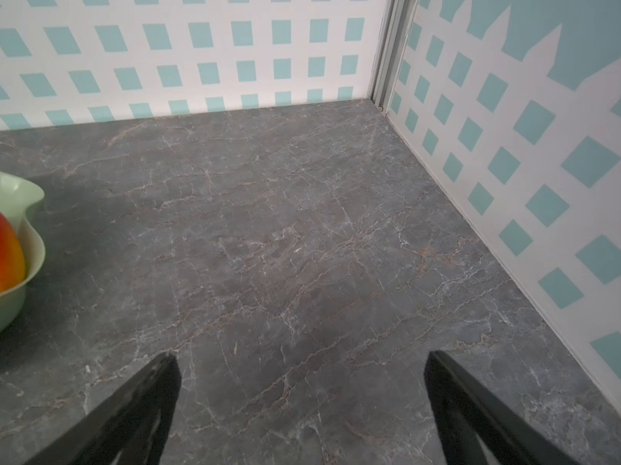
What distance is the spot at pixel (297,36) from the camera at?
It's roughly 41.4 centimeters from the lens.
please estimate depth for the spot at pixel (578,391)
It's about 21.5 centimeters away.
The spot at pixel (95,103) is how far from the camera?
39.8 centimeters from the camera.
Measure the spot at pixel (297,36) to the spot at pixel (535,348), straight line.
About 48.1 centimeters, straight-line.
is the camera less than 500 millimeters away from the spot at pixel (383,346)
yes
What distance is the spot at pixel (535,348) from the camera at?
It's roughly 23.4 centimeters from the lens.
